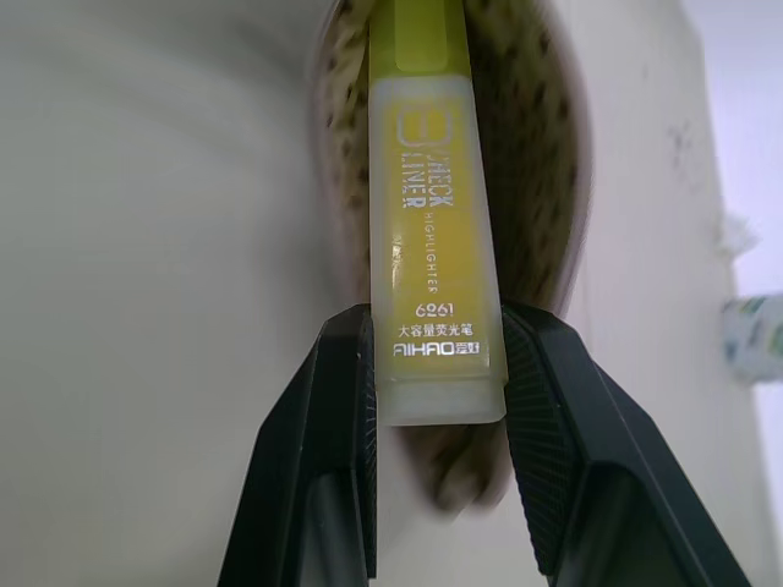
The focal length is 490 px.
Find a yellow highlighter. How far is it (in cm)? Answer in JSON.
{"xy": [442, 373], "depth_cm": 8.5}
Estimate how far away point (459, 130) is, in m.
0.11
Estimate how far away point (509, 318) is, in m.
0.09
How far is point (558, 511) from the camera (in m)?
0.06
